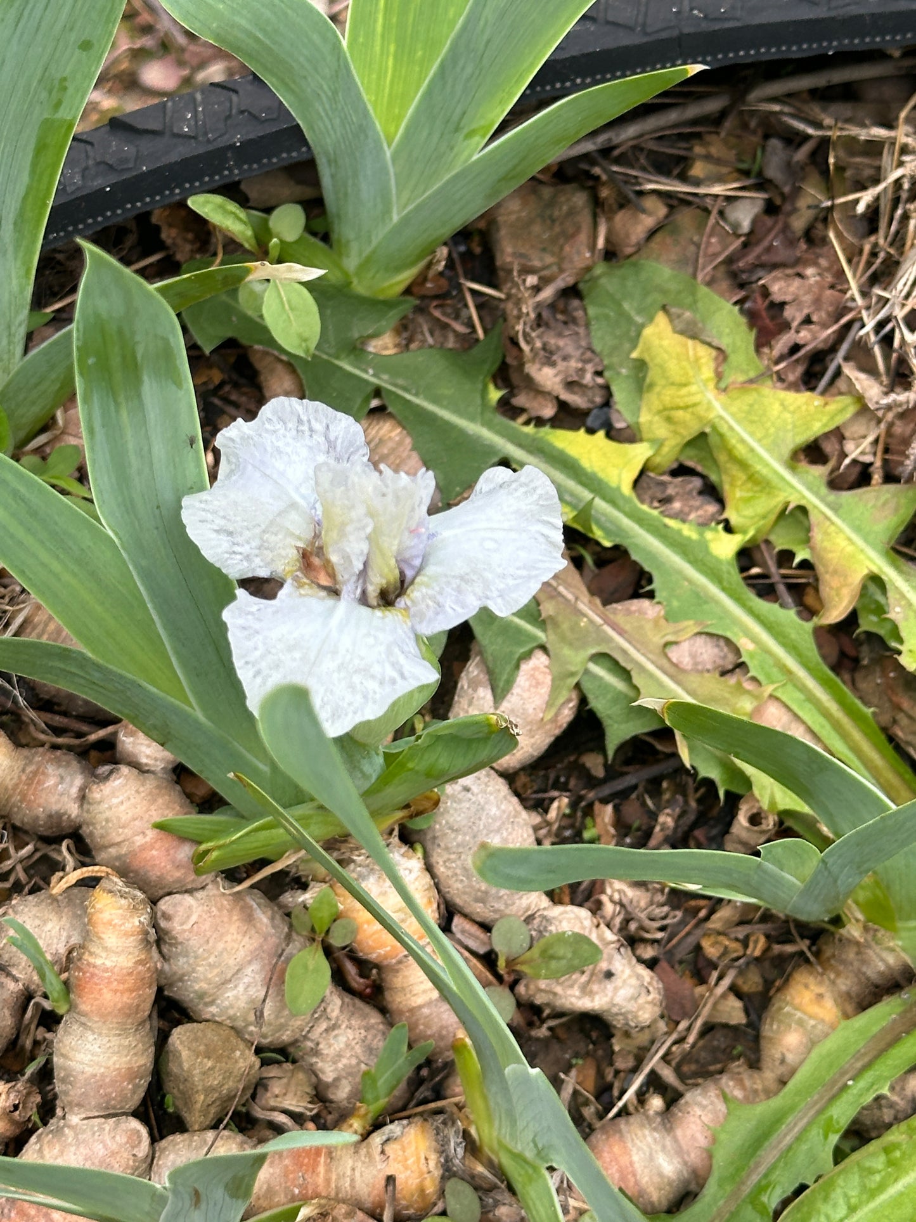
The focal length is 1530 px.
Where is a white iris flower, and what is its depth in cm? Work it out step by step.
Position in the image: (358, 556)
Endpoints: (189, 534), (552, 574)
Span in pixels = sqrt((552 - 189)**2 + (574 - 534)**2) = 365 px
Physical span ~ 10.0 cm
Distance = focal length * physical span / span in pixels = 1530 * 10.0 / 365 = 41.9 cm
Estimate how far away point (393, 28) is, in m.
0.48
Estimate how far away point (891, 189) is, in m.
0.58
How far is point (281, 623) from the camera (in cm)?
40.3
